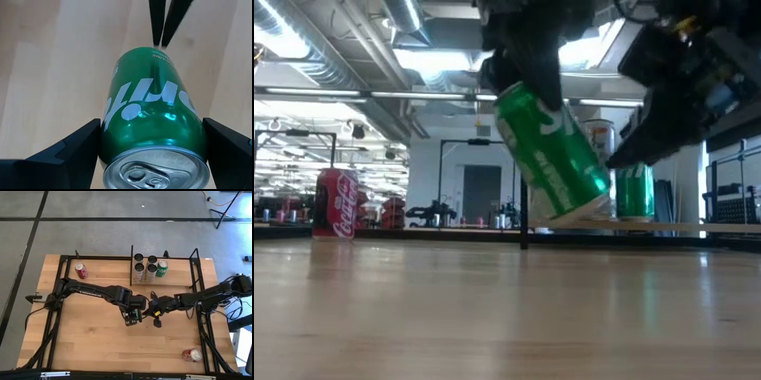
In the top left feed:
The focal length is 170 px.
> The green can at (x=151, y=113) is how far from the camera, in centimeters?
8.1 cm.
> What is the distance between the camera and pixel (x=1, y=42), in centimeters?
23.2 cm.
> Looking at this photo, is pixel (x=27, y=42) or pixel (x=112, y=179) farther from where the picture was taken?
Pixel (x=27, y=42).
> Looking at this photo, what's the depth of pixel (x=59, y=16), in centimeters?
23.1 cm.
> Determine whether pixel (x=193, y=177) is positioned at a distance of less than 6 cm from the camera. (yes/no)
No.
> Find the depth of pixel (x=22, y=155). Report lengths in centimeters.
23.9 cm.
